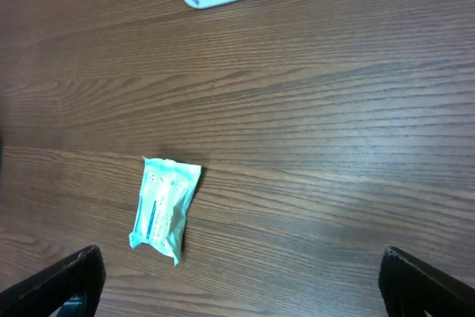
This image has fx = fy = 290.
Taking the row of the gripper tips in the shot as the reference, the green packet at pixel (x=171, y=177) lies above it.
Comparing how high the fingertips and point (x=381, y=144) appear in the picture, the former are lower.
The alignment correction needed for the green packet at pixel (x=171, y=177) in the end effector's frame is 9.0 cm left and 10.5 cm down.
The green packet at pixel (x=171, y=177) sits 28.6 cm from the gripper's fingertips.
